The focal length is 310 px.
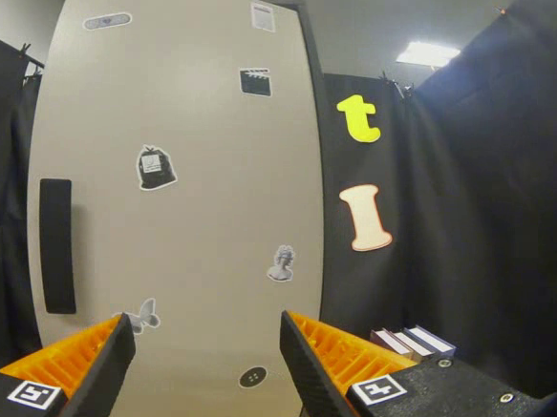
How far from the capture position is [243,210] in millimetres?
363

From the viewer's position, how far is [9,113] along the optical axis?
83.0 cm

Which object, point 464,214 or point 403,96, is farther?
point 403,96

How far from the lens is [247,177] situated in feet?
1.19

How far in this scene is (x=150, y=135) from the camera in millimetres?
327

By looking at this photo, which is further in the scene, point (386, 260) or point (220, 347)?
point (386, 260)

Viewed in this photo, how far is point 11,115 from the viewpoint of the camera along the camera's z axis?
839 millimetres

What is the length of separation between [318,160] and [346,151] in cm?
91.4

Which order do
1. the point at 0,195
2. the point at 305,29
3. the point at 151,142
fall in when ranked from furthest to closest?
1. the point at 0,195
2. the point at 305,29
3. the point at 151,142

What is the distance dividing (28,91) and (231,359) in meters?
1.36

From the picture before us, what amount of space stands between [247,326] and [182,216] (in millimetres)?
180

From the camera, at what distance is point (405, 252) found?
3.717 feet

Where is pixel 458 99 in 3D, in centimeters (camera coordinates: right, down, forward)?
(73.2, -43.6, 97.4)

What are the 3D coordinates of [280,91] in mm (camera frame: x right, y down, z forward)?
(8, -169, 369)

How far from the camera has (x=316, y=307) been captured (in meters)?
0.39

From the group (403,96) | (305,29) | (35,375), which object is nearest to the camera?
(35,375)

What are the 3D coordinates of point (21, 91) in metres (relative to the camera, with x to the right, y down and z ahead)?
(-1.060, -0.559, 0.859)

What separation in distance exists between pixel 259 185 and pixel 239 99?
0.12 meters

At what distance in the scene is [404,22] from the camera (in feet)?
7.11

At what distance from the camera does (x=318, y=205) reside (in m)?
0.38

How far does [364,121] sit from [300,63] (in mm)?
1015

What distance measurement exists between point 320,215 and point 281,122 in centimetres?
13.9
